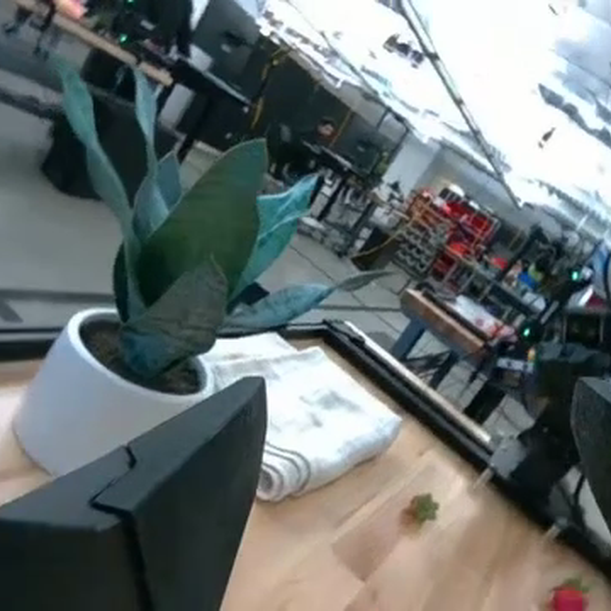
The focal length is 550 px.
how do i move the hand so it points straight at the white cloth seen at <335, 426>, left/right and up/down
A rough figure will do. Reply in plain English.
58mm to the left and 238mm down, roughly.
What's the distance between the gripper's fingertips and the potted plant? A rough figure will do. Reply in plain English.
My estimate: 255mm.
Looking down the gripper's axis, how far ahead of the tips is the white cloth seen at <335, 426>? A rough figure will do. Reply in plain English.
375mm from the fingertips.
